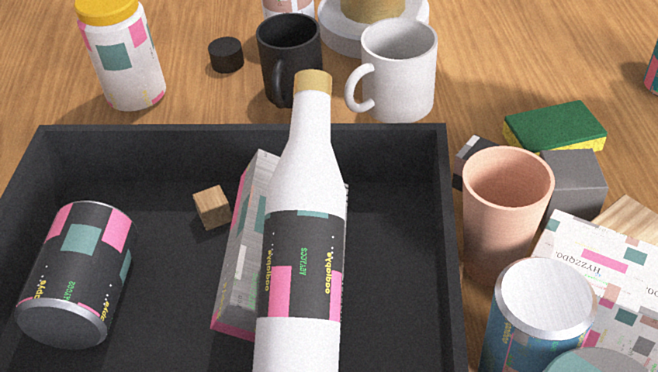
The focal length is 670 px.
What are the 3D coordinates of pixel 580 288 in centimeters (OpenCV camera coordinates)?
(16.6, 6.8, 44.6)

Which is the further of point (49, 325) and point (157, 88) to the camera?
point (157, 88)

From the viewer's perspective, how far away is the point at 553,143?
679mm

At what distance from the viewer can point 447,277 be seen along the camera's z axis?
20.34 inches

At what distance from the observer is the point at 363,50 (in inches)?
28.04

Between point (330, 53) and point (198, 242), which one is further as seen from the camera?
point (330, 53)

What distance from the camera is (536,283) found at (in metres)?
0.451

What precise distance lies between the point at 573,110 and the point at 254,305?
0.413m

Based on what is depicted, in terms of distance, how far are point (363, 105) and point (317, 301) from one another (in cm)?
32.6

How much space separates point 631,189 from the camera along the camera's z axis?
0.665m

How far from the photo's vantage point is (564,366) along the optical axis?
0.418 metres

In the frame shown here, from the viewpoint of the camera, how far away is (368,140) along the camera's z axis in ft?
2.118

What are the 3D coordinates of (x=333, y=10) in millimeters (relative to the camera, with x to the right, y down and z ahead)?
(5, -223, 853)

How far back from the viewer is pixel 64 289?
1.732ft

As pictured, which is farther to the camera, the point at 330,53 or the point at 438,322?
the point at 330,53

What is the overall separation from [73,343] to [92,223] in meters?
0.101

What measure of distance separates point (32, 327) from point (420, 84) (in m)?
0.440
